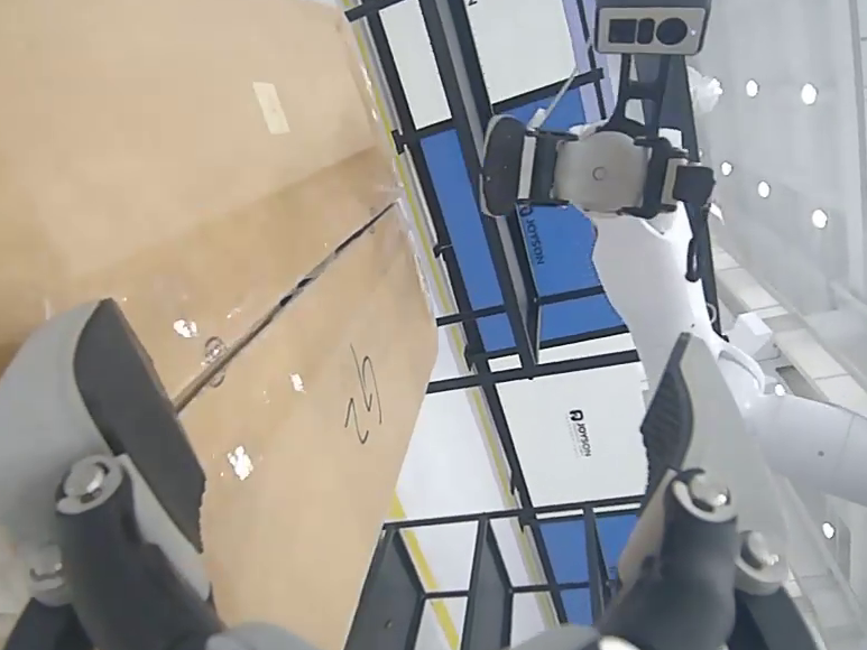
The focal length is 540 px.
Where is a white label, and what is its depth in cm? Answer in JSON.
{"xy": [275, 119], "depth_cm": 21.5}
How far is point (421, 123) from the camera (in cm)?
300.9
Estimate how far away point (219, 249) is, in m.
0.166
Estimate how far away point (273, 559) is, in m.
0.165
